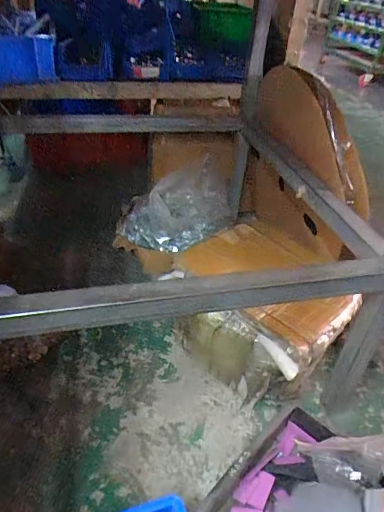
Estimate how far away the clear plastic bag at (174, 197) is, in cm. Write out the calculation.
Opposite edges: (117, 233), (223, 176)
True size ~ 28.6 cm
Size in the image = sqrt((223 - 117)**2 + (233 - 176)**2) = 120 px
Focal length ~ 390 px
Depth = focal length * true size / size in the image = 390 * 28.6 / 120 = 93.0 cm
